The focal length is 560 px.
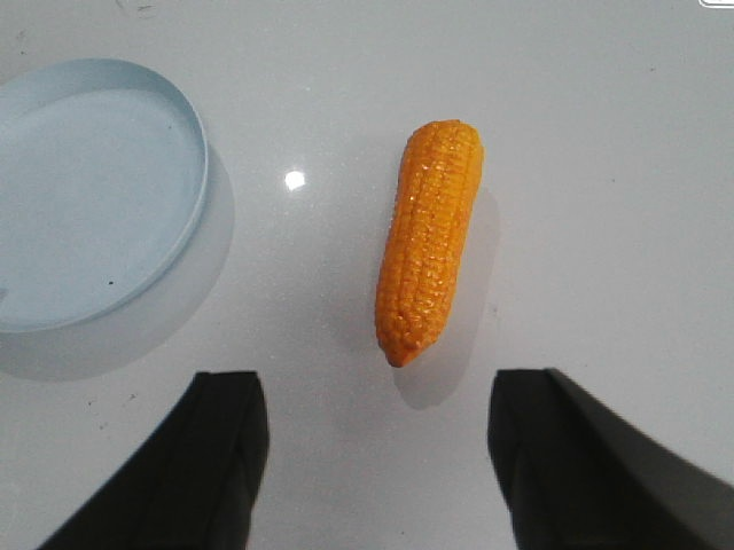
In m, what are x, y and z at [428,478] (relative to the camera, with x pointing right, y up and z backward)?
(0.032, -0.105, -0.276)

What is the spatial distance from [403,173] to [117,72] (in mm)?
218

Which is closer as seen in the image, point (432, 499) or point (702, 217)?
point (432, 499)

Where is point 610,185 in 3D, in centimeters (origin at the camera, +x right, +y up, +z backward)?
(14.2, 4.4, -32.7)

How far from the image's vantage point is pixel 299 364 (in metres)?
0.303

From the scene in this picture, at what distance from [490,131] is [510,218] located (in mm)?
60

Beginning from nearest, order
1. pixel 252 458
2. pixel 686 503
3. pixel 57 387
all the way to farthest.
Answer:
1. pixel 686 503
2. pixel 252 458
3. pixel 57 387

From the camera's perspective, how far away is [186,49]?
0.396 m

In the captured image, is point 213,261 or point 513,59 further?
point 513,59

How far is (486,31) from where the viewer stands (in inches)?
14.87

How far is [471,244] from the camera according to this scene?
1.052 ft

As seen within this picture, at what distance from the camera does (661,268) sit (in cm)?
30.5

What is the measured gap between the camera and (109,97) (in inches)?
15.14

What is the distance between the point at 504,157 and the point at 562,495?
0.281m

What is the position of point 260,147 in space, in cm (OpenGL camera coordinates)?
(-6.5, 7.3, -35.9)

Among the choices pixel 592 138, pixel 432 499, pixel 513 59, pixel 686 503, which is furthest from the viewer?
pixel 513 59

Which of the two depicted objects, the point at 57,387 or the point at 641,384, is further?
the point at 57,387

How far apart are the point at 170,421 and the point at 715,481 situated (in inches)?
3.21

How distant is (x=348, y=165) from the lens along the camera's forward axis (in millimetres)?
348

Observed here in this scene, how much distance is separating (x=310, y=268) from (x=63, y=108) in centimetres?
21.2

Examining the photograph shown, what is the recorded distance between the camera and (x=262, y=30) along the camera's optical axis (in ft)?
1.299

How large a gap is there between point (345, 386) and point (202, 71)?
0.779ft

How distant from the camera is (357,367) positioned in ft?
0.984
